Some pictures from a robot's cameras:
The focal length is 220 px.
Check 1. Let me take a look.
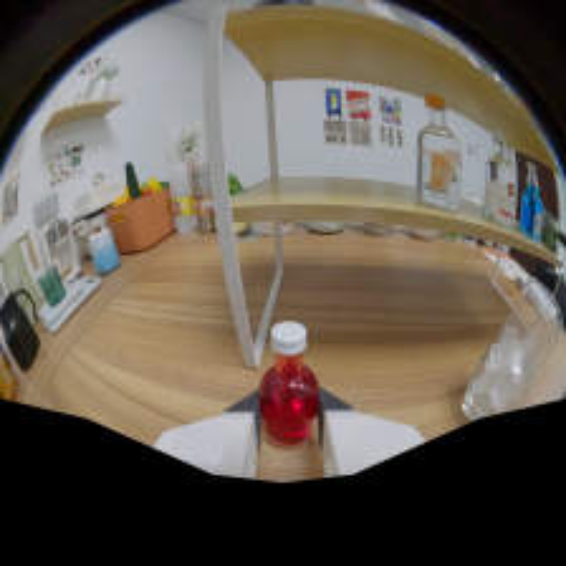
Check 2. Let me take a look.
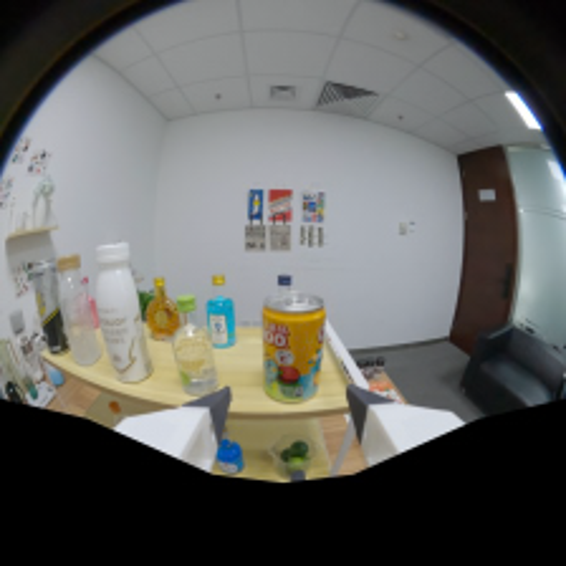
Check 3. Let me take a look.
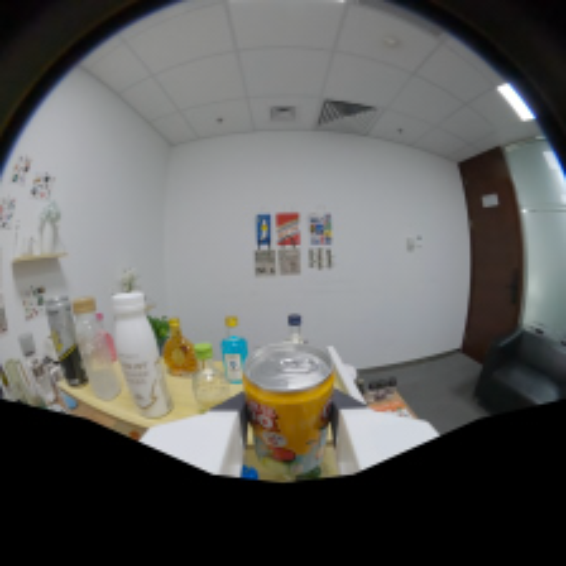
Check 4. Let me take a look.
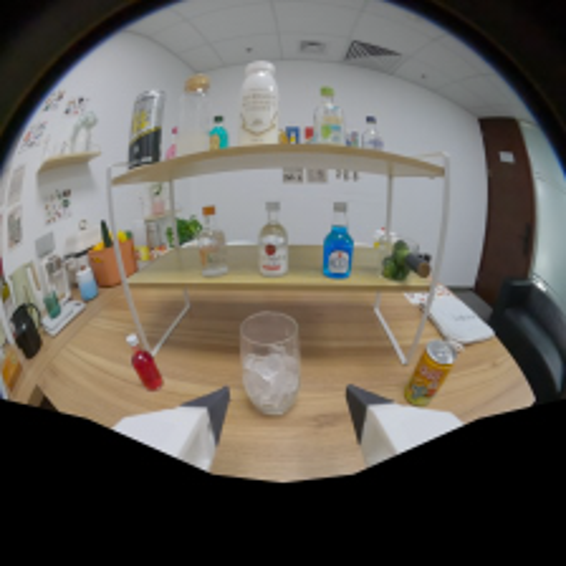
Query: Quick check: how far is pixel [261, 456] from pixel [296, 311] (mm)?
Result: 347mm or so.
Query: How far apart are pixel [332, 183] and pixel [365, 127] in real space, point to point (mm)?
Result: ~698mm
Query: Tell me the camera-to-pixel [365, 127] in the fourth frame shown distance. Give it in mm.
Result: Somewhere near 1585mm.
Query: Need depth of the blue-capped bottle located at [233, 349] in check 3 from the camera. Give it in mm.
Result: It's about 287mm away.
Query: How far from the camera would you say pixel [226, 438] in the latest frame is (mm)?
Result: Approximately 225mm.
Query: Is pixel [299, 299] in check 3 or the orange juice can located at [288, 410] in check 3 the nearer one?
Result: The orange juice can located at [288, 410] in check 3 is closest.
